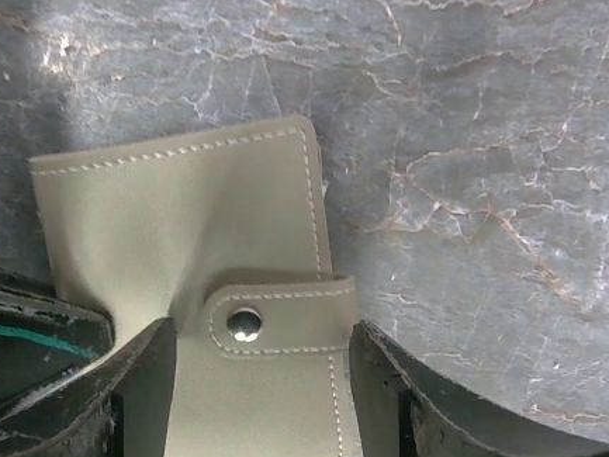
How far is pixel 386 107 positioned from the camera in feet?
0.53

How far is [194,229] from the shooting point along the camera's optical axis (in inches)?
5.89

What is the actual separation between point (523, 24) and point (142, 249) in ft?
0.40

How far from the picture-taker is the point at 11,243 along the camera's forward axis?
6.11 inches

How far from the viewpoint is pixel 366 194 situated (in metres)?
0.17

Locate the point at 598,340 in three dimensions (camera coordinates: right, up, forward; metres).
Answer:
(0.099, -0.038, 0.189)

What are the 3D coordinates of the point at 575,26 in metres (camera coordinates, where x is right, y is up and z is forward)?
(0.076, 0.057, 0.163)

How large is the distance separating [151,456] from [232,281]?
0.05 meters

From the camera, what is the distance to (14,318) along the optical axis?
121 millimetres

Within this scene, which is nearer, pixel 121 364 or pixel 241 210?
pixel 121 364

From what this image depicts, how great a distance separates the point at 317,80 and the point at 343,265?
0.06 m

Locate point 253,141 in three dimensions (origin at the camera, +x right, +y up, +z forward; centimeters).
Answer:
(-1.3, 2.3, 14.6)

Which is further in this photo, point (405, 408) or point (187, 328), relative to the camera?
point (187, 328)

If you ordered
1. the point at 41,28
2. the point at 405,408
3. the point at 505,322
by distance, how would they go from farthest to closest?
1. the point at 505,322
2. the point at 41,28
3. the point at 405,408

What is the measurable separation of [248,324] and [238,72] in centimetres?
6.9

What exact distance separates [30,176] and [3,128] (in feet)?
0.05

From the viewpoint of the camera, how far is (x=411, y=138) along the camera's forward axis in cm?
16.4

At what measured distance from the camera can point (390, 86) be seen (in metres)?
0.16

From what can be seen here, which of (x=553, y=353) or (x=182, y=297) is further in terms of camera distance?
(x=553, y=353)

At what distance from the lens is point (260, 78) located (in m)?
0.15

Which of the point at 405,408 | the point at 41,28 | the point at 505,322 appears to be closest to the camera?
the point at 405,408

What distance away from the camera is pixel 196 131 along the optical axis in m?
0.16

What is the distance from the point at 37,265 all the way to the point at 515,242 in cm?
14.6
